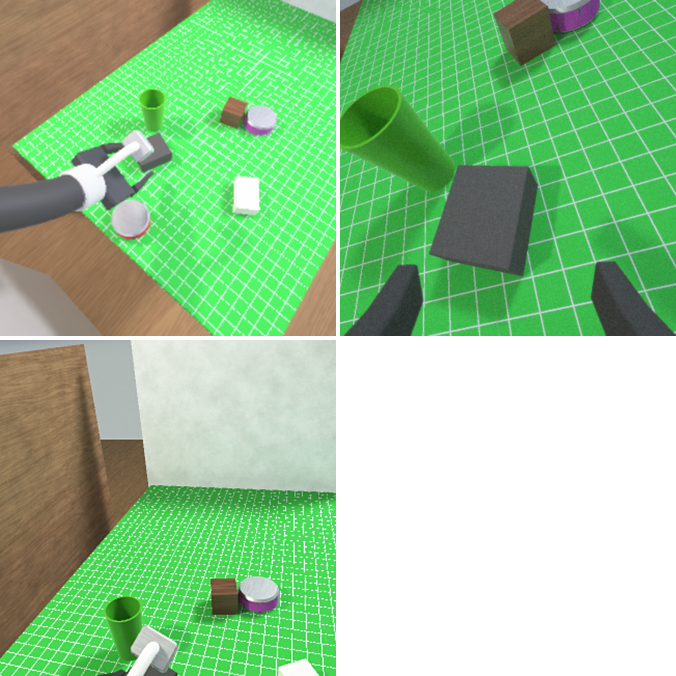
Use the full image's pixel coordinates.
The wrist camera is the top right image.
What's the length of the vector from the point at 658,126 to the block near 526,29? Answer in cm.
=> about 19 cm
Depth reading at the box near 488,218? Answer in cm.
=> about 19 cm
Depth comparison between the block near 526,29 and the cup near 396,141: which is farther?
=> the block
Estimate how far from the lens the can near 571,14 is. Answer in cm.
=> about 31 cm
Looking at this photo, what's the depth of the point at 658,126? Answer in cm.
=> about 23 cm
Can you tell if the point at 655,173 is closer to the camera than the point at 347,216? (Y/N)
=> Y
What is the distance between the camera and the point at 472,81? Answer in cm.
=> about 35 cm
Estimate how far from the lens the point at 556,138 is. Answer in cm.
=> about 26 cm
